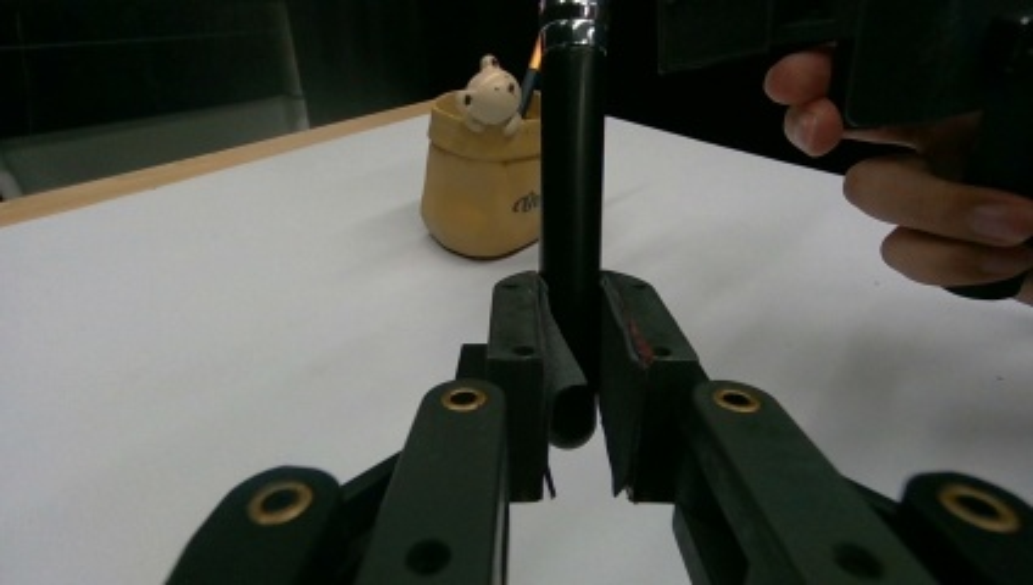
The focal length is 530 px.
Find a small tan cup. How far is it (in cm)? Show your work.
Position in the image: (481, 184)
Edges: (481, 62), (481, 259)
Apparent span = 259 - 62 = 197 px
Physical span ≈ 10.3 cm
Distance = focal length × physical span / apparent span = 530 × 10.3 / 197 = 27.7 cm
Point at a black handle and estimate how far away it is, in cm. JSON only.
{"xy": [568, 244], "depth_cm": 8.8}
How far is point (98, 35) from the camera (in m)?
1.306
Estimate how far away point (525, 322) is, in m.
0.077
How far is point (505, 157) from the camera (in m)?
0.273
